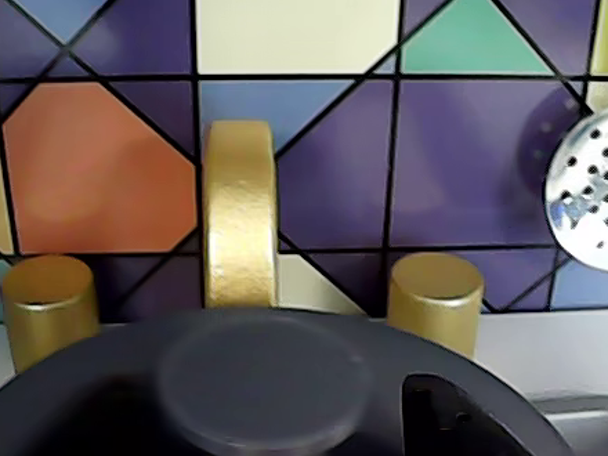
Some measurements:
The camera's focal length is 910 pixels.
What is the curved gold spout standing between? Two gold cylindrical knobs
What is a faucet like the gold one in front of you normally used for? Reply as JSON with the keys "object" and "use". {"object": "gold faucet", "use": "controlling and dispensing water"}
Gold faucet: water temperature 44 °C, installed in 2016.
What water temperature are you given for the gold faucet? 44 °C
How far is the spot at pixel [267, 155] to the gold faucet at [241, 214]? 1.6 centimetres
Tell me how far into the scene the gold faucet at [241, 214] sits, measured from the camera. 19.3 centimetres
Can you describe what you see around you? I see a wall of colorful tiles in purple, orange, cream, green and blue, separated by dark lines. In front of it are a curved gold spout and two gold cylindrical knobs, with part of a shiny metal disc full of holes at the right. A dark, rounded shape fills the bottom of my view.
